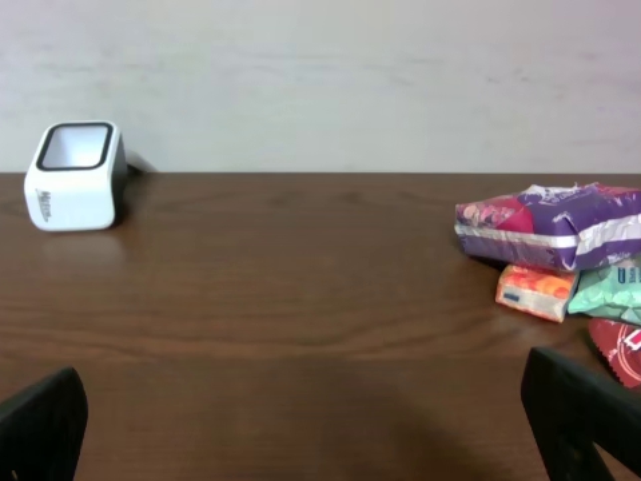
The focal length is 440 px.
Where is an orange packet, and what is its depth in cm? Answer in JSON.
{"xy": [534, 289], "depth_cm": 35.6}
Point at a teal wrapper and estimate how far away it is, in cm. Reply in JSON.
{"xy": [624, 293], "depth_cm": 34.4}
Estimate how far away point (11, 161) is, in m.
0.612
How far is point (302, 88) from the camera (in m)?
0.554
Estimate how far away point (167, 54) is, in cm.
53.4
